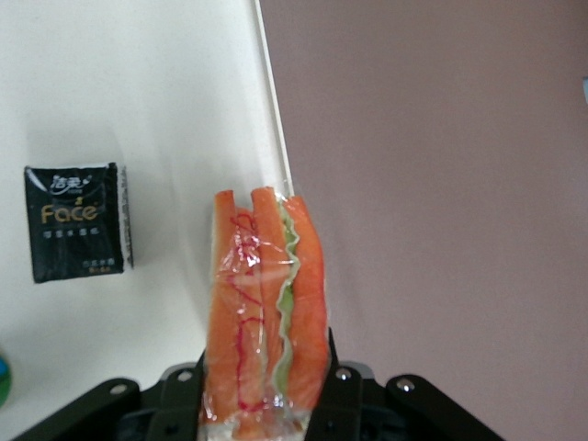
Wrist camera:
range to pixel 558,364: 30.7 cm
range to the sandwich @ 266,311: 12.0 cm
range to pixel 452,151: 29.4 cm
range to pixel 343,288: 27.5 cm
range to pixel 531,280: 30.4 cm
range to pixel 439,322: 28.9 cm
